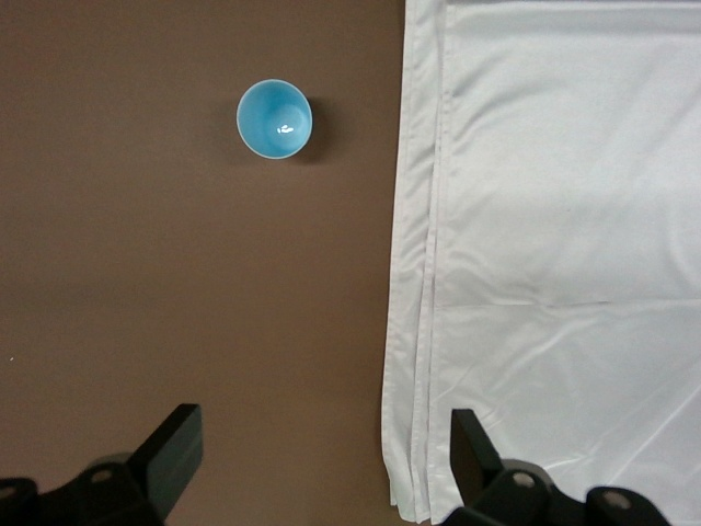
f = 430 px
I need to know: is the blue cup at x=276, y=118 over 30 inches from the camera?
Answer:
No.
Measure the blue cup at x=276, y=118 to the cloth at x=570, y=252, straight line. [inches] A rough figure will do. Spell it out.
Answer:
Sixteen inches.
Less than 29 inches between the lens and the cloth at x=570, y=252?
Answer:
Yes.
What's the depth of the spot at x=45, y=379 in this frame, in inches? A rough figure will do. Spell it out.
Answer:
Twenty-three inches.
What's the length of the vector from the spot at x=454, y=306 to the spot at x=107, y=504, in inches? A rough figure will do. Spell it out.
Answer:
Nineteen inches.
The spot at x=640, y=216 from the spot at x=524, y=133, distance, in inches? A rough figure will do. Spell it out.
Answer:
Seven inches.
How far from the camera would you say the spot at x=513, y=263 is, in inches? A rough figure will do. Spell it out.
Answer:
Twenty-one inches.
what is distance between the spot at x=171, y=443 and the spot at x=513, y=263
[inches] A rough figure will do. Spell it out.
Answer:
Nineteen inches.
